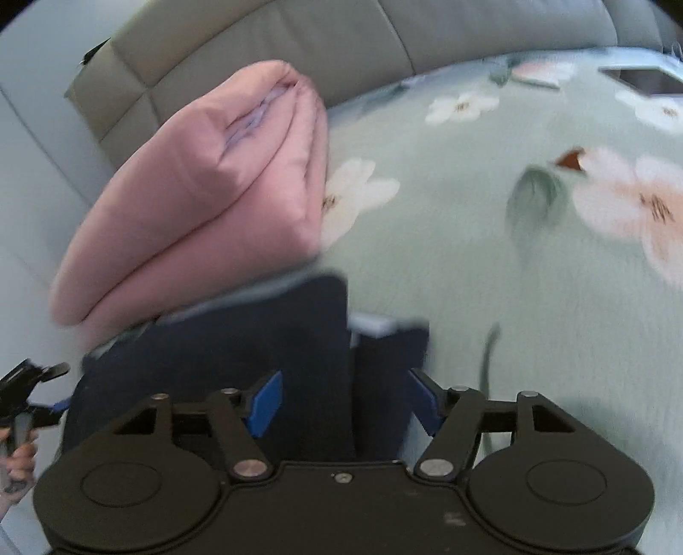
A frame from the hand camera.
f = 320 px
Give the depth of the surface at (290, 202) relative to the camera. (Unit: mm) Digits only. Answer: 312
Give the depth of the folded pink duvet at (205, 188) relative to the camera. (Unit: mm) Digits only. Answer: 273
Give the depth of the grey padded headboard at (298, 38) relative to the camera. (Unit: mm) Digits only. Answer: 533
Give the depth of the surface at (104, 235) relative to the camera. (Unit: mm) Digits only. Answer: 305
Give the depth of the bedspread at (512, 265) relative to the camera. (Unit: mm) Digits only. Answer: 205
